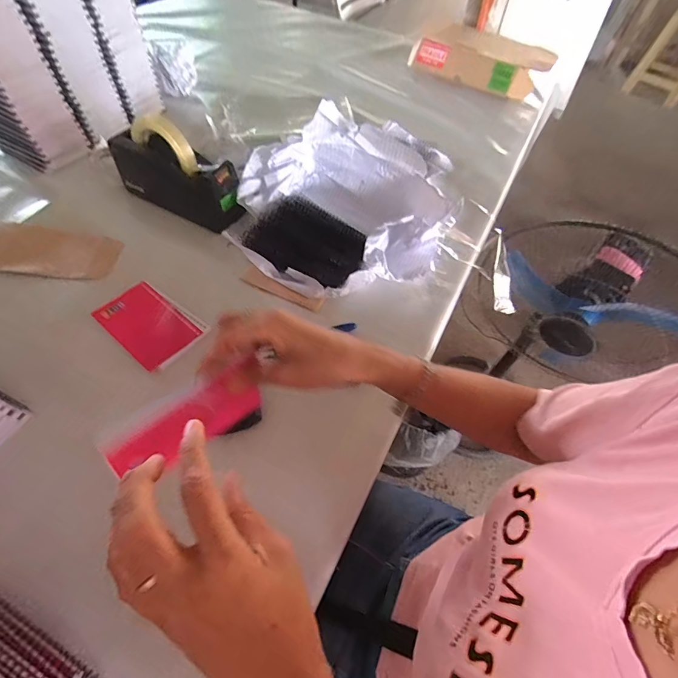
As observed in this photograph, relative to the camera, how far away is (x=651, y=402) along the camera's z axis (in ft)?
0.832

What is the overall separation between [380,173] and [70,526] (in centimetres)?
58.0

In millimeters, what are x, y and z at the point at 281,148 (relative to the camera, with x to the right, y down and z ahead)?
(-85, -282, 562)

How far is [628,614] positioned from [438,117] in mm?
891

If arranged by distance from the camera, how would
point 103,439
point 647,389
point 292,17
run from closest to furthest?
1. point 647,389
2. point 103,439
3. point 292,17

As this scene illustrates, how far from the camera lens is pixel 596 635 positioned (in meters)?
0.185

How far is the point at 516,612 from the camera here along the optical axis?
238 mm

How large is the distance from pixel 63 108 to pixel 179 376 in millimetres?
519

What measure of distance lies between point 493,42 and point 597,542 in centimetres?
115.4

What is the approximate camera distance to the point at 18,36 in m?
0.543

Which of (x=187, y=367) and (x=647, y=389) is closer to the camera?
(x=647, y=389)

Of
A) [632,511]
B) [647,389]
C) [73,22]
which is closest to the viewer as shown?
[632,511]

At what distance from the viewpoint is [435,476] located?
46.00 inches

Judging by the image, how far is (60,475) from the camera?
0.385 metres

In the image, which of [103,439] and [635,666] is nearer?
[635,666]

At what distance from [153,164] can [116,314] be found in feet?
0.781

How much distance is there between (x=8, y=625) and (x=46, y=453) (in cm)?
15.2

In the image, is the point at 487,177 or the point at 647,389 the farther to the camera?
the point at 487,177

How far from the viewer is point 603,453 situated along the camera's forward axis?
270mm

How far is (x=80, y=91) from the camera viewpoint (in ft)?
2.051

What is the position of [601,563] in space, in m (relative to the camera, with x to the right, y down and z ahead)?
(0.141, 0.121, 0.205)

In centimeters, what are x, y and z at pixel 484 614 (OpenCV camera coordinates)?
(9.7, 18.3, 25.2)

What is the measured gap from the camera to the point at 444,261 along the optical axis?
569 mm
